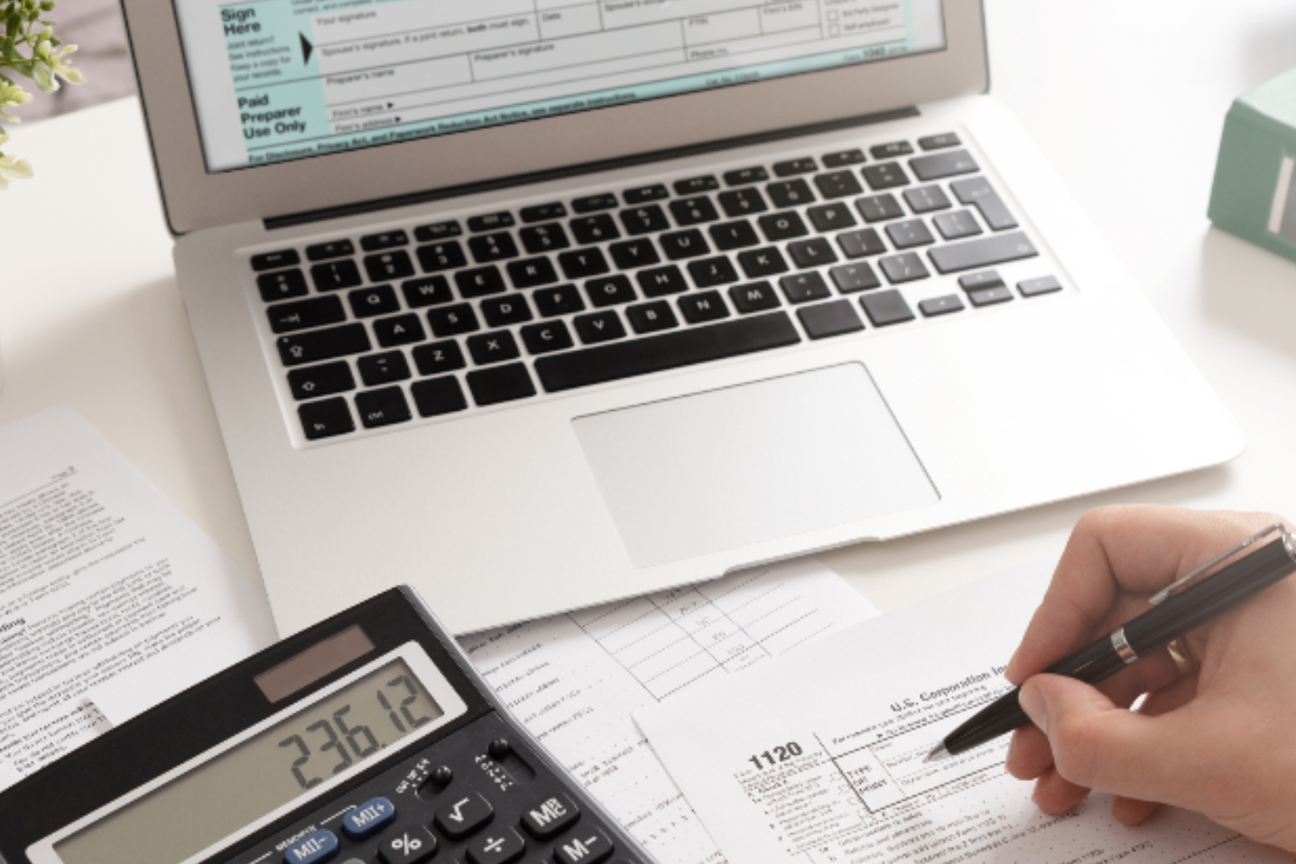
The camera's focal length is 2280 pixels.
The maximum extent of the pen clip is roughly 0.041 meters.
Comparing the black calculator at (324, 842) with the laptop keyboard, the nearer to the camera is the black calculator.
